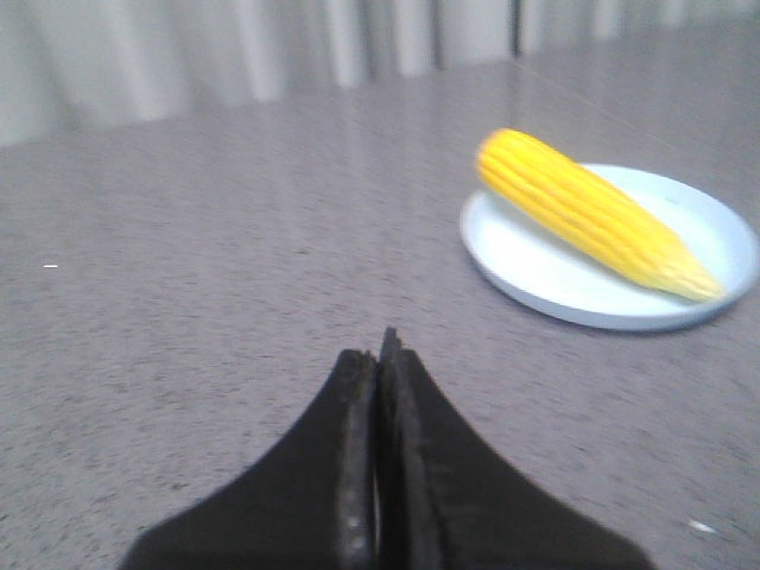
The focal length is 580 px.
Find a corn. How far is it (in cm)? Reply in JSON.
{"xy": [576, 204], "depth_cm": 37.7}
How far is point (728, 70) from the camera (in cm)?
67.9
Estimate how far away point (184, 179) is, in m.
0.548
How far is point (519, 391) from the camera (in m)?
0.308
